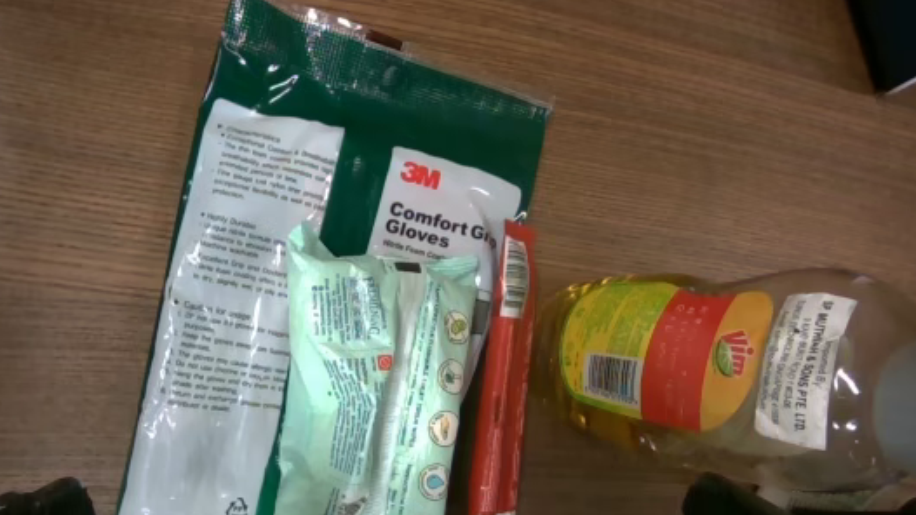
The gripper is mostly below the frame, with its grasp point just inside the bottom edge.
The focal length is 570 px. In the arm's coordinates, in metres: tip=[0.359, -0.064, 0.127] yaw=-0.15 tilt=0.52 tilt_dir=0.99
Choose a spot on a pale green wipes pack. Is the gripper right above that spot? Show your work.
Pale green wipes pack: at (382, 308)
Spot straight below the gripper: (318, 408)
Offset right in the picture ~ 0.020 m
Offset up in the picture ~ 0.035 m
Picture right, in the arm's axes = (cos(yaw), sin(yaw)) = (cos(-0.15), sin(-0.15)) = (0.989, -0.149)
Picture up, in the arm's axes = (-sin(yaw), cos(yaw)) = (0.149, 0.989)
Move = offset right * picture right + offset up * picture up = 0.020 * (0.989, -0.149) + 0.035 * (0.149, 0.989) = (0.025, 0.032) m
New position = tip + move = (0.359, -0.064) + (0.025, 0.032) = (0.384, -0.032) m
Length of the move = sqrt(0.025**2 + 0.032**2) = 0.041 m
Lined up (within 0.02 m)? 0.041 >= 0.02, so no
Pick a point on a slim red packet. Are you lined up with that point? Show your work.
Slim red packet: at (498, 439)
Spot straight below the gripper: (318, 408)
Offset right in the picture ~ 0.076 m
Offset up in the picture ~ -0.018 m
Picture right, in the arm's axes = (cos(yaw), sin(yaw)) = (cos(-0.15), sin(-0.15)) = (0.989, -0.149)
Picture up, in the arm's axes = (-sin(yaw), cos(yaw)) = (0.149, 0.989)
Move = offset right * picture right + offset up * picture up = 0.076 * (0.989, -0.149) + (-0.018) * (0.149, 0.989) = (0.072, -0.029) m
New position = tip + move = (0.359, -0.064) + (0.072, -0.029) = (0.431, -0.093) m
Length of the move = sqrt(0.072**2 + (-0.029)**2) = 0.078 m
Lined up (within 0.02 m)? 0.078 >= 0.02, so no
